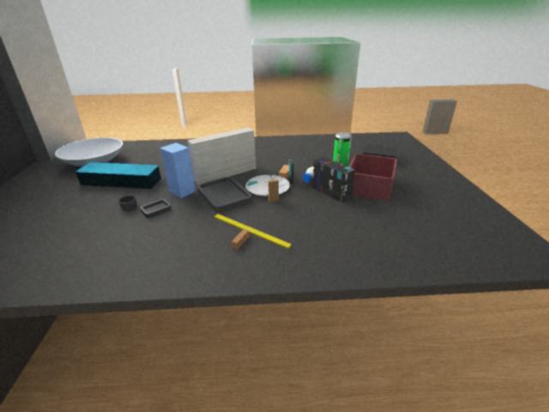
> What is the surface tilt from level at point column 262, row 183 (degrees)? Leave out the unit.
2
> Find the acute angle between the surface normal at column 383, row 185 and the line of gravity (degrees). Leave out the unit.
90
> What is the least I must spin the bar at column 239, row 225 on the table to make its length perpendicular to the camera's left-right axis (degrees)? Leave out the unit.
55
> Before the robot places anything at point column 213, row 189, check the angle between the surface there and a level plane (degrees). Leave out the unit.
2
